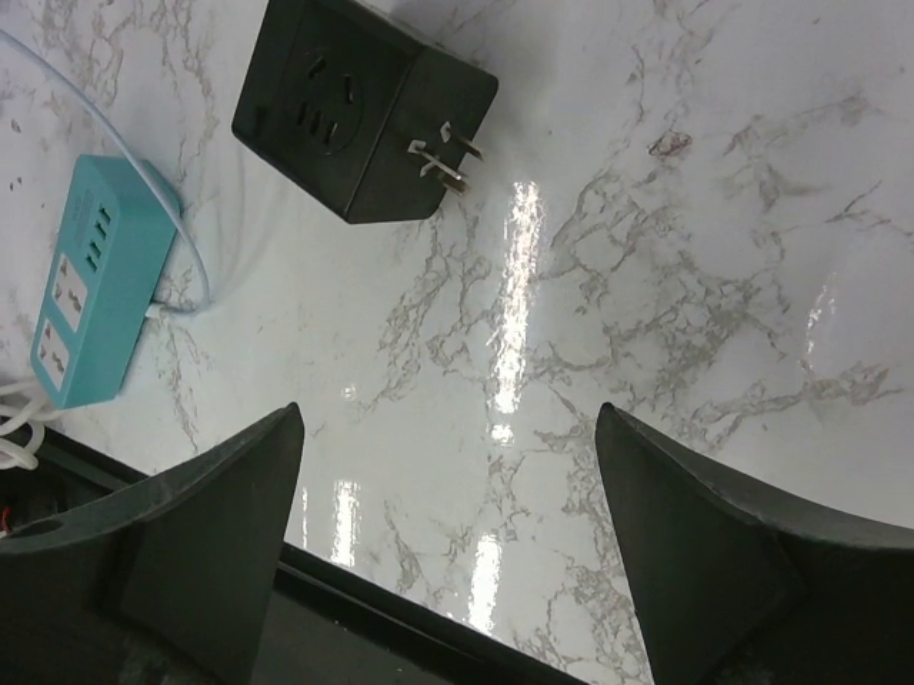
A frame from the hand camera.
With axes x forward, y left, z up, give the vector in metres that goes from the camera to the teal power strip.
0.276, 0.169, 0.054
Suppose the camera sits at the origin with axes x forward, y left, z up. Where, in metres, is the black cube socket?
0.168, 0.029, 0.071
